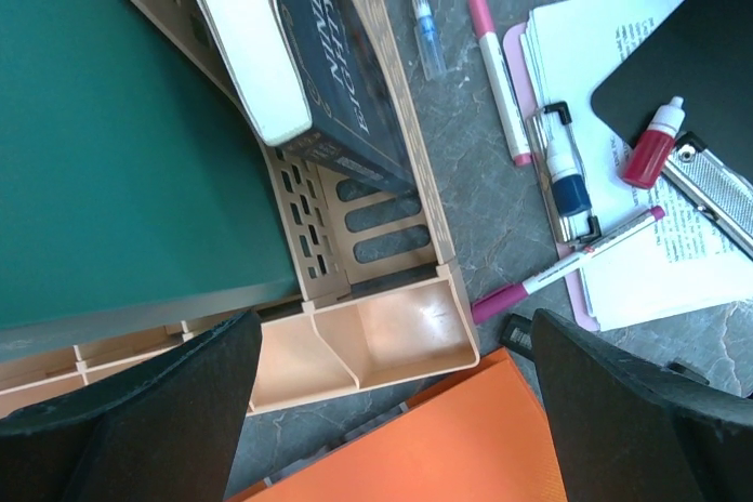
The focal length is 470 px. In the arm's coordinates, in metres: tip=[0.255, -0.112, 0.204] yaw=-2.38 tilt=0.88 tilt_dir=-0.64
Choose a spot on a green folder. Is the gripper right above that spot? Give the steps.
Green folder: at (75, 150)
Going straight down, the gripper lands at: (454, 281)
Error right in the picture: about -0.078 m
Error up in the picture: about 0.050 m
Picture right, in the arm's axes = (cos(yaw), sin(yaw)) = (cos(-2.38), sin(-2.38)) = (-0.724, -0.690)
Picture up, in the arm's axes = (-sin(yaw), cos(yaw)) = (0.690, -0.724)
Move = error right * picture right + error up * picture up = -0.078 * (-0.724, -0.690) + 0.050 * (0.690, -0.724) = (0.091, 0.018) m
Goal = tip + move = (0.255, -0.112) + (0.091, 0.018) = (0.346, -0.094) m
Length of the move = sqrt(0.091^2 + 0.018^2) = 0.093 m
Lined up (within 0.02 m)? 0.093 >= 0.02, so no
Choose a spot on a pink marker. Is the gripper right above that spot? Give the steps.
Pink marker: at (568, 265)
Going straight down, the gripper lands at: (454, 281)
Error right in the picture: about 0.078 m
Error up in the picture: about 0.011 m
Picture right, in the arm's axes = (cos(yaw), sin(yaw)) = (cos(-2.38), sin(-2.38)) = (-0.724, -0.690)
Picture up, in the arm's axes = (-sin(yaw), cos(yaw)) = (0.690, -0.724)
Move = error right * picture right + error up * picture up = 0.078 * (-0.724, -0.690) + 0.011 * (0.690, -0.724) = (-0.049, -0.062) m
Goal = tip + move = (0.255, -0.112) + (-0.049, -0.062) = (0.206, -0.174) m
Length of the move = sqrt((-0.049)^2 + (-0.062)^2) = 0.079 m
Lined up (within 0.02 m)? 0.079 >= 0.02, so no
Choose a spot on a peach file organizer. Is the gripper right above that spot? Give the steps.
Peach file organizer: at (399, 337)
Going straight down, the gripper lands at: (454, 281)
Error right in the picture: about -0.039 m
Error up in the picture: about -0.041 m
Picture right, in the arm's axes = (cos(yaw), sin(yaw)) = (cos(-2.38), sin(-2.38)) = (-0.724, -0.690)
Picture up, in the arm's axes = (-sin(yaw), cos(yaw)) = (0.690, -0.724)
Move = error right * picture right + error up * picture up = -0.039 * (-0.724, -0.690) + (-0.041) * (0.690, -0.724) = (0.000, 0.057) m
Goal = tip + move = (0.255, -0.112) + (0.000, 0.057) = (0.255, -0.055) m
Length of the move = sqrt(0.000^2 + 0.057^2) = 0.057 m
Lined up (within 0.02 m)? 0.057 >= 0.02, so no
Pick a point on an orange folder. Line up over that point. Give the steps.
Orange folder: at (444, 453)
Going straight down, the gripper lands at: (454, 281)
Error right in the picture: about -0.003 m
Error up in the picture: about -0.110 m
Picture right, in the arm's axes = (cos(yaw), sin(yaw)) = (cos(-2.38), sin(-2.38)) = (-0.724, -0.690)
Picture up, in the arm's axes = (-sin(yaw), cos(yaw)) = (0.690, -0.724)
Move = error right * picture right + error up * picture up = -0.003 * (-0.724, -0.690) + (-0.110) * (0.690, -0.724) = (-0.074, 0.082) m
Goal = tip + move = (0.255, -0.112) + (-0.074, 0.082) = (0.181, -0.030) m
Length of the move = sqrt((-0.074)^2 + 0.082^2) = 0.110 m
Lined up before the move (within 0.02 m)? 0.110 >= 0.02, so no
